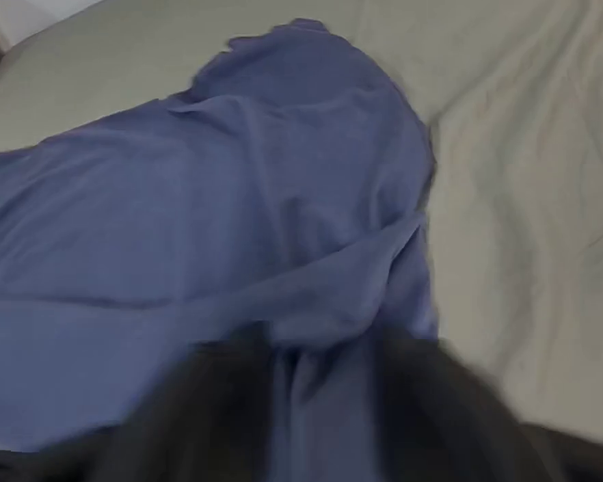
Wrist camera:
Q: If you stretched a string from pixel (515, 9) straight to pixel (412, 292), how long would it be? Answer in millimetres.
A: roughly 367 millimetres
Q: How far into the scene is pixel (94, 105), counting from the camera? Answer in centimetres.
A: roughly 45.0 centimetres
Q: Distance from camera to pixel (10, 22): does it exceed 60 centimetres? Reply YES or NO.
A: YES
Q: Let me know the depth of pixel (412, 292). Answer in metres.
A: roughly 0.211 metres
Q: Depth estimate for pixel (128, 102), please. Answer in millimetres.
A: roughly 424 millimetres
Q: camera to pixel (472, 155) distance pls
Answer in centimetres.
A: roughly 25.0 centimetres
